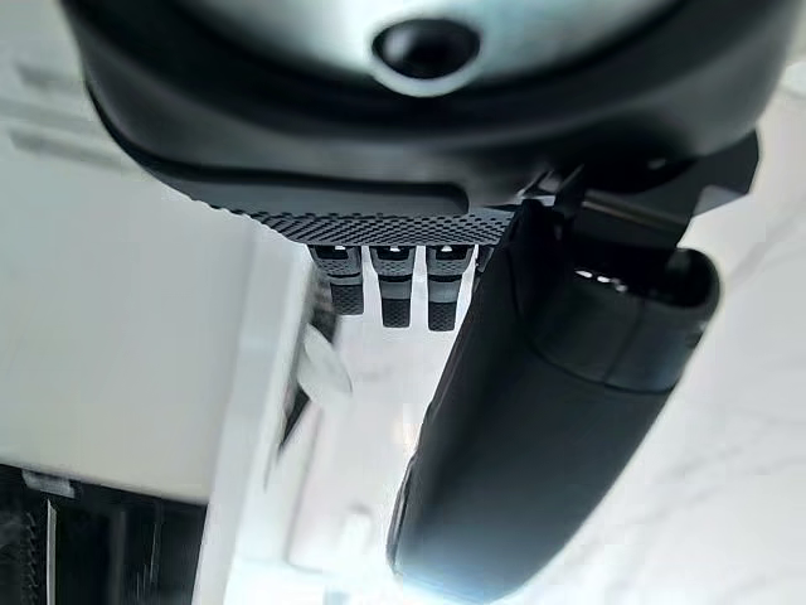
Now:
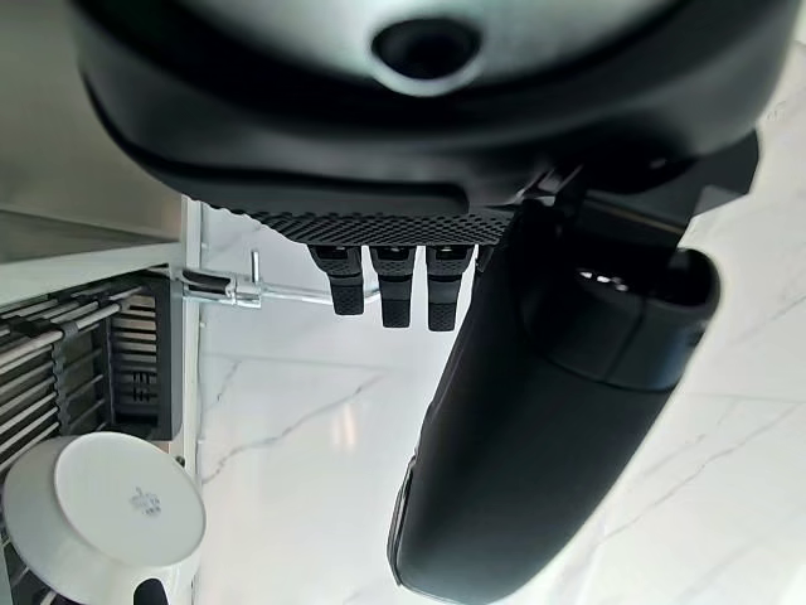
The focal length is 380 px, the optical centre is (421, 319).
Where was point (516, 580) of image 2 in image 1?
on the gripper
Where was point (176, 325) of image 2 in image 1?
hidden
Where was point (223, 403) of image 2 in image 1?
[348, 343]
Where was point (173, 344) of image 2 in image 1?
hidden
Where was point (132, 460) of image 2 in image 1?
[317, 343]
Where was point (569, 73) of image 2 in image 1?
on the gripper
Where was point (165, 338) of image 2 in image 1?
hidden
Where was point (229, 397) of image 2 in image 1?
[353, 340]
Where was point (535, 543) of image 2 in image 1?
on the gripper
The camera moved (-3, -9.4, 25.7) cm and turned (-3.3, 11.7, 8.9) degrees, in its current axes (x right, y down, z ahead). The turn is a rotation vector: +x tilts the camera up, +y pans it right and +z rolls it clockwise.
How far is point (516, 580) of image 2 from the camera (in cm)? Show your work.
Match in image 1: it moves with the camera, so can't triangulate
Depth ≈ 8.4 cm
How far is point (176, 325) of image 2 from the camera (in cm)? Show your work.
Match in image 1: hidden, so can't triangulate
Depth ≈ 47.6 cm
